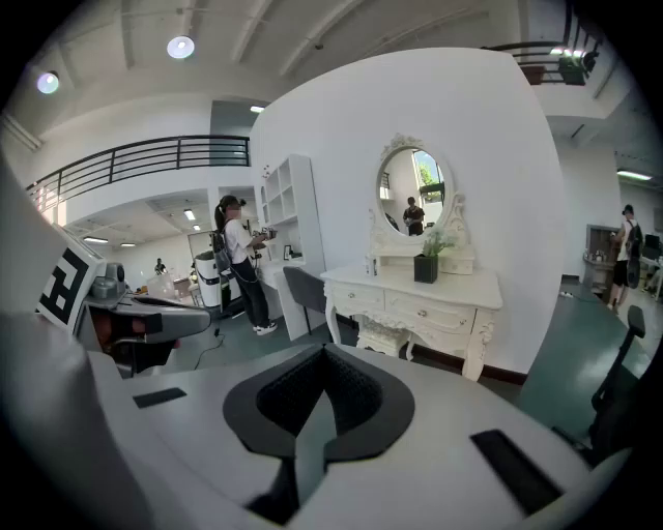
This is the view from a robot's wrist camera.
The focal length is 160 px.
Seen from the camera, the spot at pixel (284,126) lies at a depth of 175.7 cm.
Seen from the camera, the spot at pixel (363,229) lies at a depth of 123.2 cm.
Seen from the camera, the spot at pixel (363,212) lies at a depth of 119.7 cm.
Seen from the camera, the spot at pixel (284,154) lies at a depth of 189.5 cm.
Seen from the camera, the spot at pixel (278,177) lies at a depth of 163.8 cm.
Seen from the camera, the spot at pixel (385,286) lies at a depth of 72.1 cm.
